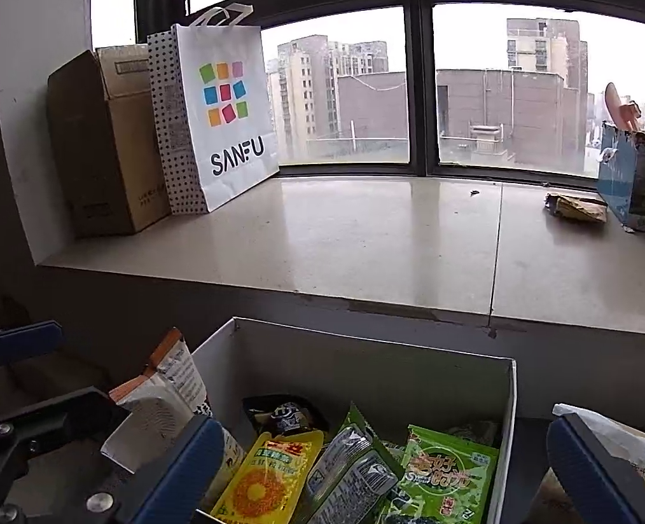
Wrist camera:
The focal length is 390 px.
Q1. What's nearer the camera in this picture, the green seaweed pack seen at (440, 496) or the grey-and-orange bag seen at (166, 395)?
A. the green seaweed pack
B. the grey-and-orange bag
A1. A

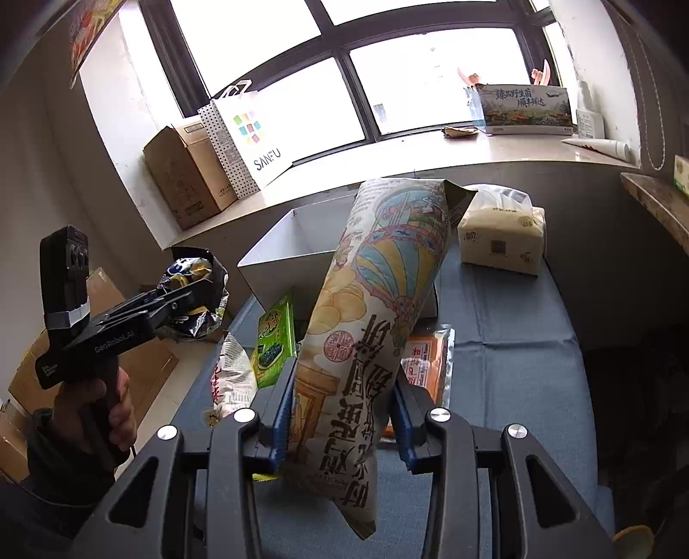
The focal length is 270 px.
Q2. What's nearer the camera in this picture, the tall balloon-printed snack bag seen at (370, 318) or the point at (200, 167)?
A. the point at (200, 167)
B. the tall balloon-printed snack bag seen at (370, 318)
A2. B

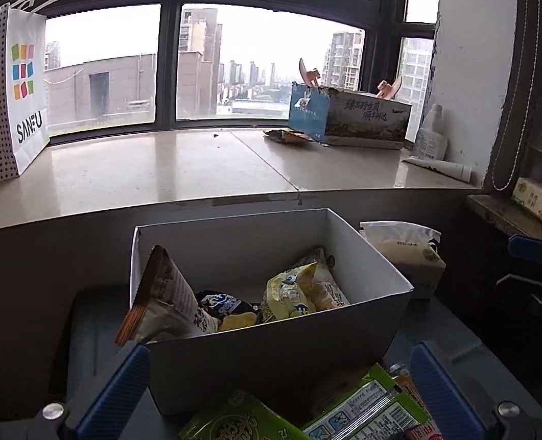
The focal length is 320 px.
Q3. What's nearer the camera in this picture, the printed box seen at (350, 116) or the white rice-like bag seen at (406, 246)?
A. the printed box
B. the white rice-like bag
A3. B

